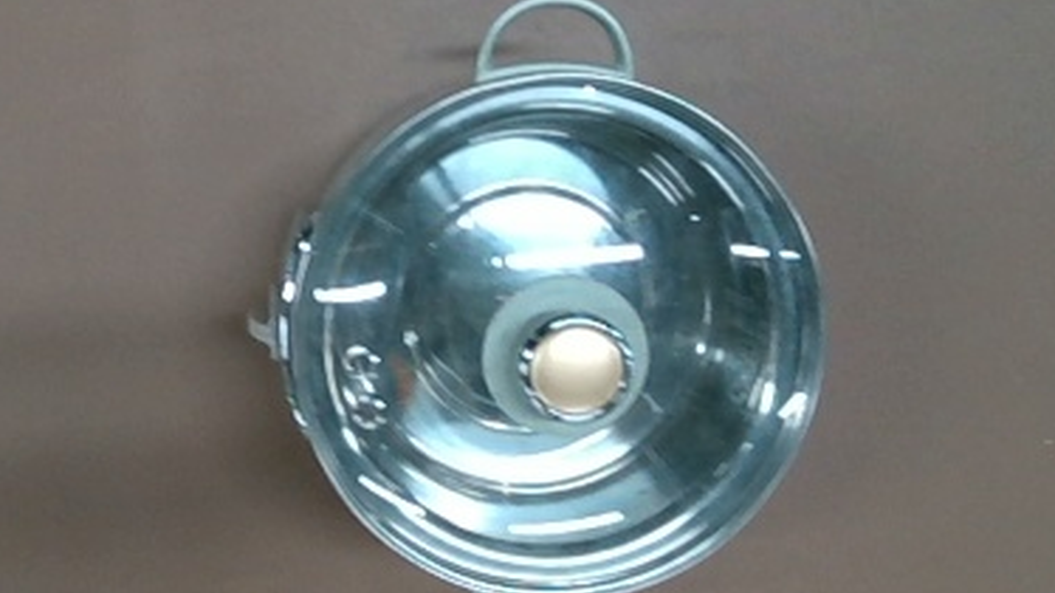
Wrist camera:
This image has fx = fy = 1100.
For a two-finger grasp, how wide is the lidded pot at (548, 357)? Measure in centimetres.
24.8cm
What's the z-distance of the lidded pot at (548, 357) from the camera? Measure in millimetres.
443mm
